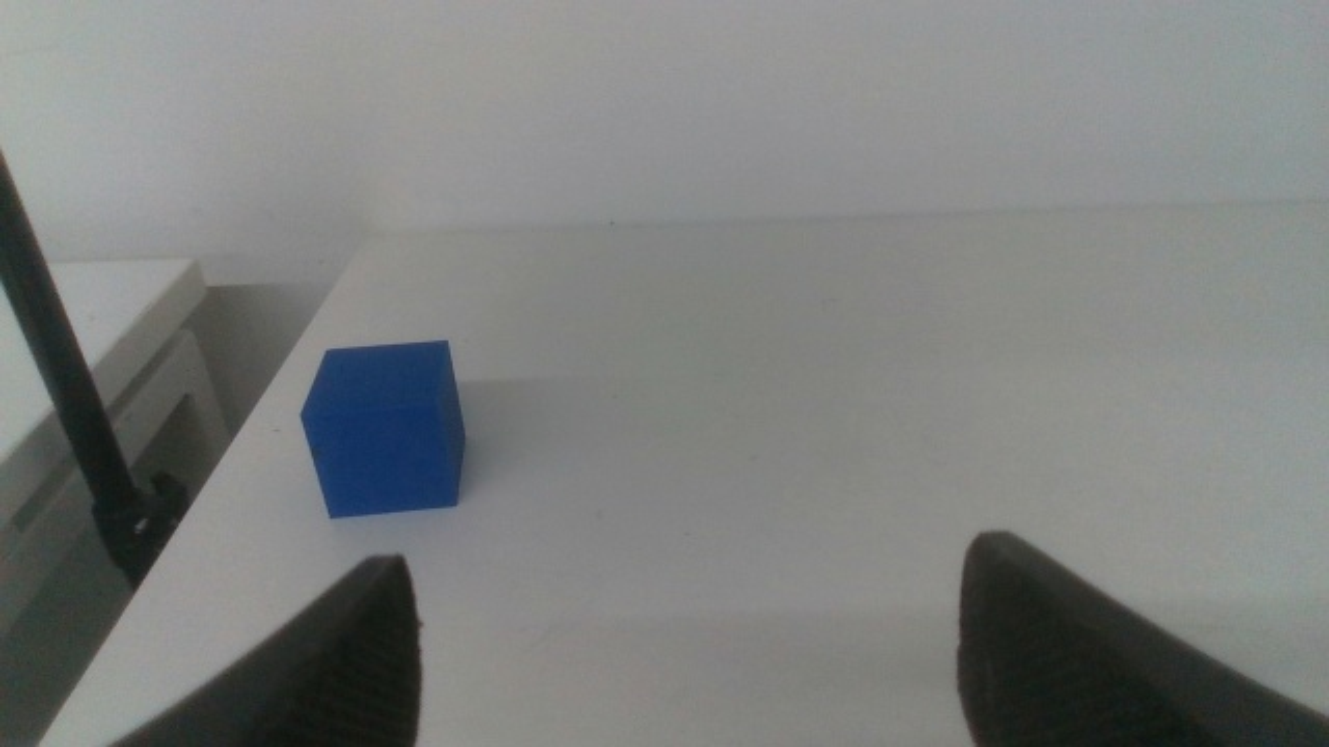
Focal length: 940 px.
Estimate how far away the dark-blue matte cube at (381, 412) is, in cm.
39.5
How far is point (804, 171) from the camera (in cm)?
61.2
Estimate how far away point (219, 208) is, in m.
0.63
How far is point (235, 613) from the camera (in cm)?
34.1
